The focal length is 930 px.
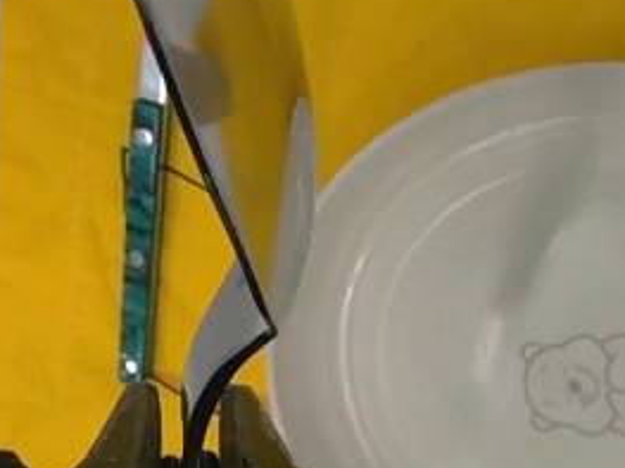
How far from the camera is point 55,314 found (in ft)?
1.21

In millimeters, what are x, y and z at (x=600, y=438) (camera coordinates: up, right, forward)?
(-63, 87, 292)

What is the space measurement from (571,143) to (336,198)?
67 mm

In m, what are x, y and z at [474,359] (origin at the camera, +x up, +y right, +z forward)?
(-0.040, 0.050, 0.300)

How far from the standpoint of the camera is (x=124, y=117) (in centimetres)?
32.7

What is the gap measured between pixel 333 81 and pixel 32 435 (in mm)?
213

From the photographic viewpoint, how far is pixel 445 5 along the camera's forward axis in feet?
0.90

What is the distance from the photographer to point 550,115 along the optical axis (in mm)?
256

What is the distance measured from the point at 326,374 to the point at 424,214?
6.5 centimetres

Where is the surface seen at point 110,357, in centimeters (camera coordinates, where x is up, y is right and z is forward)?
(-4.9, -8.1, 36.4)

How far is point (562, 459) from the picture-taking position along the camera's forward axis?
299mm

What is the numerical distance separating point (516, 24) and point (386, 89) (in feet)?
0.14

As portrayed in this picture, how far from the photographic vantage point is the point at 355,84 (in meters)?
0.29

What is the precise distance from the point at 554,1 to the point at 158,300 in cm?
17.3

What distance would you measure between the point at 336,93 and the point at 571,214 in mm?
79

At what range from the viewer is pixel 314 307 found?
11.87 inches

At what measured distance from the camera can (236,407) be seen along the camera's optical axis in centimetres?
13.0

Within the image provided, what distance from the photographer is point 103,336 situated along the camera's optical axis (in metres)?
0.36
